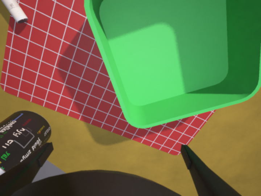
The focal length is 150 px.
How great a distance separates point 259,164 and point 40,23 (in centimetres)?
49.2

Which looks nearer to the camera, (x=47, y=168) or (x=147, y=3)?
(x=147, y=3)

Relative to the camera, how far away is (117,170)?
0.318m

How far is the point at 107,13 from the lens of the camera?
19.6cm

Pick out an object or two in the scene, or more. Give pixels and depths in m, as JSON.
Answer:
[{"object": "battery", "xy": [15, 10], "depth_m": 0.183}, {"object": "bin", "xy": [178, 54], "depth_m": 0.220}, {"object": "can", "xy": [21, 137], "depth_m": 0.204}]

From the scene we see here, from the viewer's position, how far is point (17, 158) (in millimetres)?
186

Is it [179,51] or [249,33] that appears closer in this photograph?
[249,33]

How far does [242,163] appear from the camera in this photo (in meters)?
0.320

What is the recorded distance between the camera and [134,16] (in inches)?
7.80

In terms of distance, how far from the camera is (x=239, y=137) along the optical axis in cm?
29.1

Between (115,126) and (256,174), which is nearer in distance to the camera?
(115,126)

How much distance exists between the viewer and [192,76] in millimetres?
234

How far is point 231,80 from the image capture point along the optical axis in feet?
0.730

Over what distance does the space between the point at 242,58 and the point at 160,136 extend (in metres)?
0.179

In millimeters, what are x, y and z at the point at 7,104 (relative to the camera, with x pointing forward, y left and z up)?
(248, 207, -11)

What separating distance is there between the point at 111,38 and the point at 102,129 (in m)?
0.160

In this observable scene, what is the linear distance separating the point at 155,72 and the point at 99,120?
130mm

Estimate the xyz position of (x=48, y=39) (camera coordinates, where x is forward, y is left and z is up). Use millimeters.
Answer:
(209, 117, 83)
